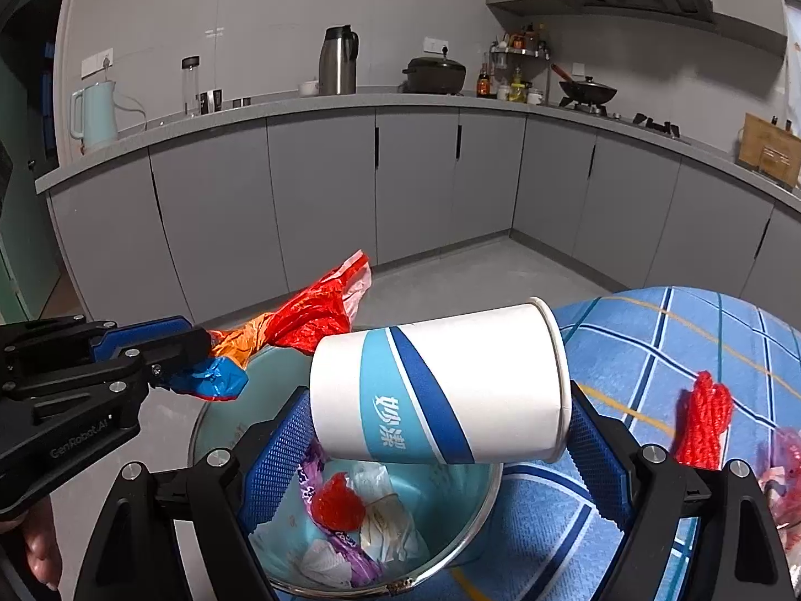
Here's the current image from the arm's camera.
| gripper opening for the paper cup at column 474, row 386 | 2.0 inches. |
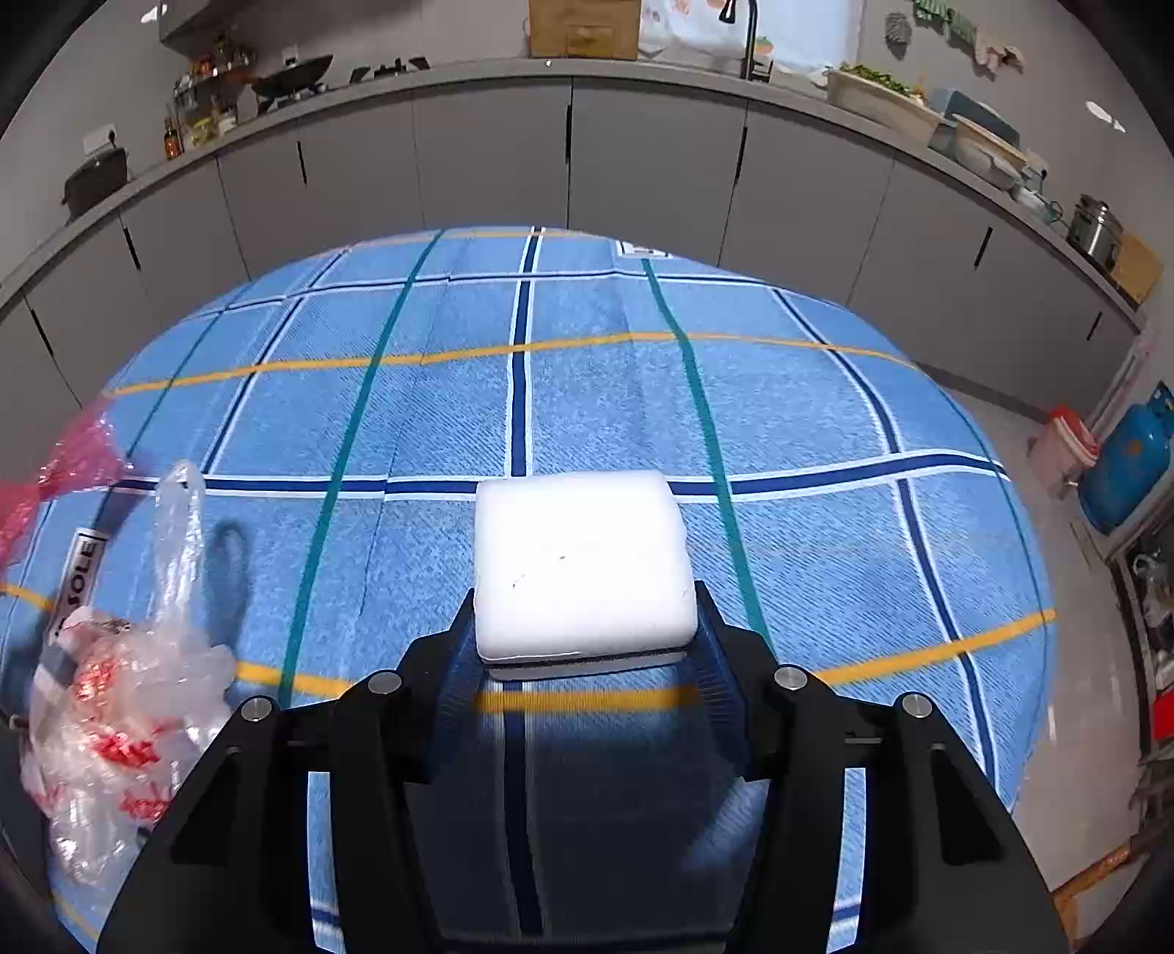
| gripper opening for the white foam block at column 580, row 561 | 2.1 inches. |
